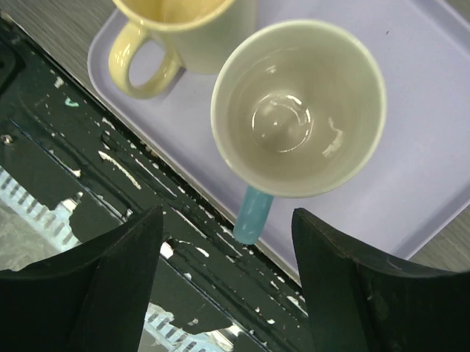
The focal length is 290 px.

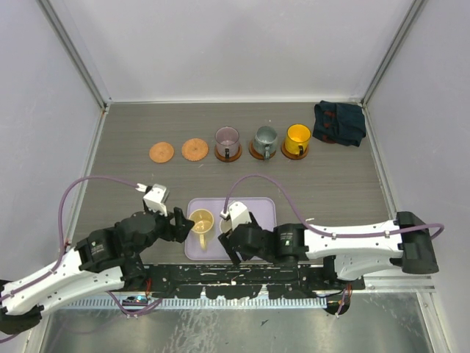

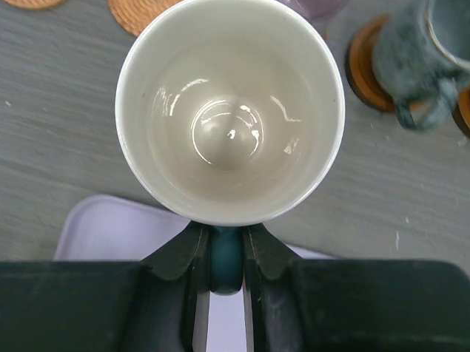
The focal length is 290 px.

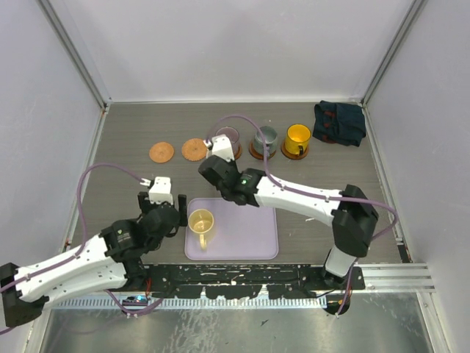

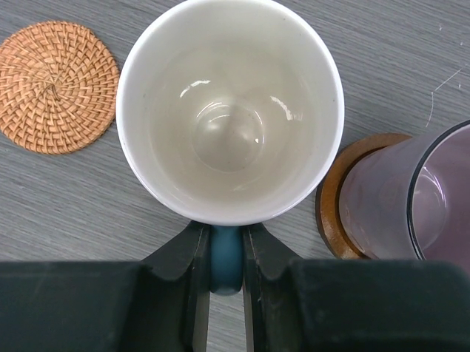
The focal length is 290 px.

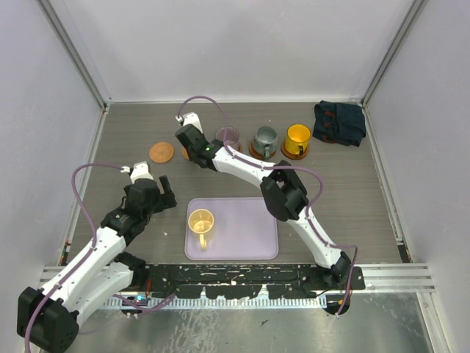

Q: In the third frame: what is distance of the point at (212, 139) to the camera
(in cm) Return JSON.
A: {"value_cm": 15.0}
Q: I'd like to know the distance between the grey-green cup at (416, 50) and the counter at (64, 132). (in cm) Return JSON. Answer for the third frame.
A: {"value_cm": 33.1}
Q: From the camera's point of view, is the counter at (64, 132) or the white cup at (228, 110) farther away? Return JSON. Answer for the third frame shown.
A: {"value": "counter"}
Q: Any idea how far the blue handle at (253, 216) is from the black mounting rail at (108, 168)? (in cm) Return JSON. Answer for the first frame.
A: {"value_cm": 16.4}
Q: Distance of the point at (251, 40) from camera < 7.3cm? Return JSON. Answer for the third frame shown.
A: {"value": false}
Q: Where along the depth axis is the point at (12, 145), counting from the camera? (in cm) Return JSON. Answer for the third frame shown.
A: {"value_cm": 28.4}
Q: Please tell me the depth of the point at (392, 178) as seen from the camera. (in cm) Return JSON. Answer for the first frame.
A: {"value_cm": 23.6}
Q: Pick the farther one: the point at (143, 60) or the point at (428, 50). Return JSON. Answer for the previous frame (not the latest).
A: {"value": "point at (428, 50)"}
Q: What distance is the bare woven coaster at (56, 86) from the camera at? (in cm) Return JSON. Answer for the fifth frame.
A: {"value_cm": 20.9}
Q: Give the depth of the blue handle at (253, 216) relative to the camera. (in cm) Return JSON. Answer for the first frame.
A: {"value_cm": 15.3}
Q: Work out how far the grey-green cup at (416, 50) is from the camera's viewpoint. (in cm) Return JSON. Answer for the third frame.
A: {"value_cm": 24.0}
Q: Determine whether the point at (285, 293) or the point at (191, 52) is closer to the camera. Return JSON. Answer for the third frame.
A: {"value": "point at (285, 293)"}
